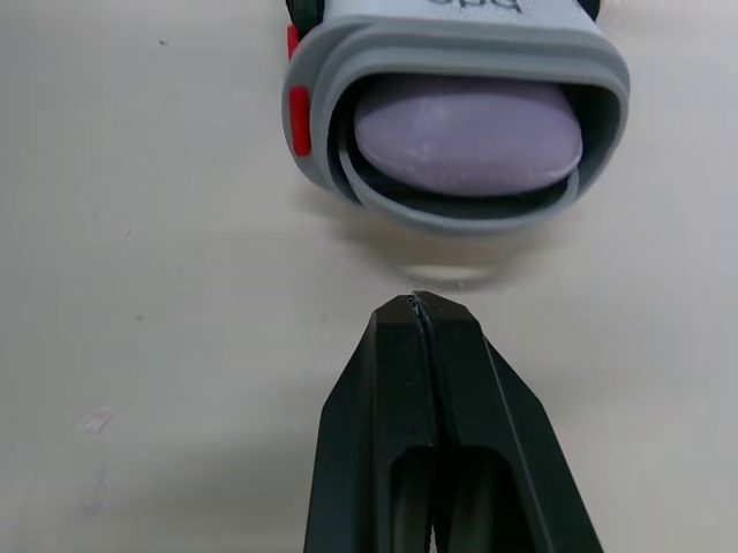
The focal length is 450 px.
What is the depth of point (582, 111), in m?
0.102
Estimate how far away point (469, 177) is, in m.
0.090
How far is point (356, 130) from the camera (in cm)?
9.3
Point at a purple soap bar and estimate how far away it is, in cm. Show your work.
Pixel: (444, 135)
Edges: (355, 131), (581, 142)
Apparent span = √((581 − 355)² + (142 − 131)²) = 226 px
Physical span ≈ 4.8 cm
Distance = focal length × physical span ÷ apparent span = 450 × 4.8 ÷ 226 = 9.6 cm
